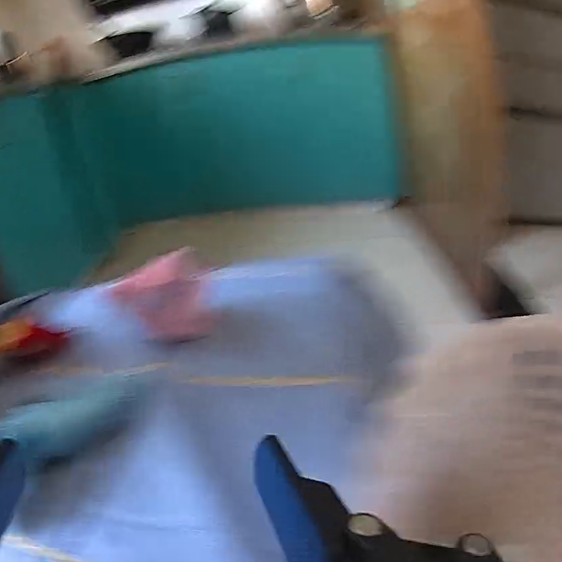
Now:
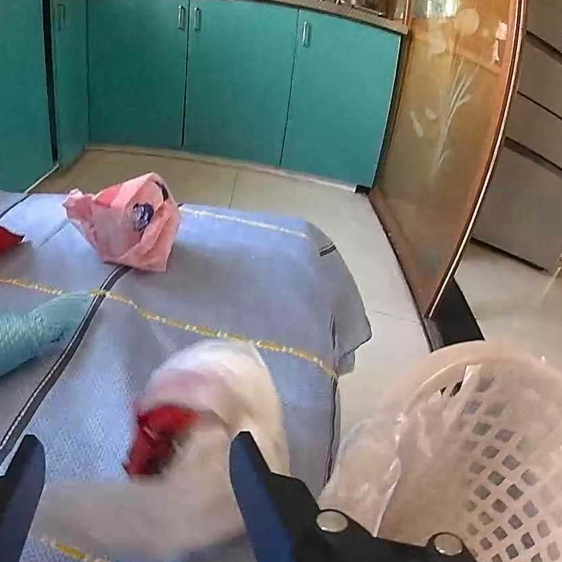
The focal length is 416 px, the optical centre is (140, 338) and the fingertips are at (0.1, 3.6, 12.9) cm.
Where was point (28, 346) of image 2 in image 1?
[98, 421]
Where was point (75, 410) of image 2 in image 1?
[145, 468]
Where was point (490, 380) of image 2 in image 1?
[522, 355]
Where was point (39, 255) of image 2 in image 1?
[94, 343]
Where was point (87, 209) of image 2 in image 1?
[123, 296]
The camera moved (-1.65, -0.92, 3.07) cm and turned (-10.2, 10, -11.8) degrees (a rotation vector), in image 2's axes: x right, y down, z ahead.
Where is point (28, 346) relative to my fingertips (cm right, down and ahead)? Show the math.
Same point in image 1: (98, 421)
Lens distortion: too large to triangulate
Depth ≈ 23.1 cm
Right of the camera ≈ -6.4 cm
Down from the camera ≈ 0.5 cm
Offset = (right, down, depth) − fingertips = (-6.4, 0.5, 23.1) − (0.1, 3.6, 12.9) = (-6.5, -3.1, 10.2) cm
Between the fingers? no
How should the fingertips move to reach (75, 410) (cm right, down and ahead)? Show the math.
Same point in image 1: (145, 468)
Lens distortion: too large to triangulate
Depth ≈ 21.4 cm
Right of the camera = (x − centre x) × depth / focal length = (75 − 140) × 21.4 / 416 = -3.3 cm
Down from the camera = (y − centre y) × depth / focal length = (410 − 338) × 21.4 / 416 = 3.7 cm
Offset = (right, down, depth) − fingertips = (-3.3, 3.7, 21.4) − (0.1, 3.6, 12.9) = (-3.4, 0.1, 8.5) cm
Between the fingers? no
